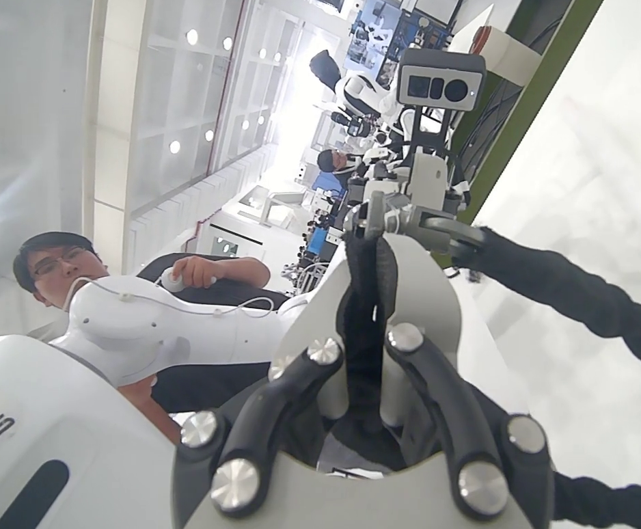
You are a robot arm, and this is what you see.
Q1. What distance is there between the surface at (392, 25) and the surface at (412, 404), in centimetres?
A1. 562.9 centimetres

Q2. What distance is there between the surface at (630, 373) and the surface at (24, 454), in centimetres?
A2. 46.1 centimetres

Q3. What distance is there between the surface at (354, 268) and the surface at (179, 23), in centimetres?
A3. 585.1 centimetres

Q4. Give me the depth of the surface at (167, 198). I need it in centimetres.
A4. 587.1 centimetres

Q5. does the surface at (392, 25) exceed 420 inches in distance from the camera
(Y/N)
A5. N

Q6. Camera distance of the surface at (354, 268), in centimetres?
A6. 11.7 centimetres

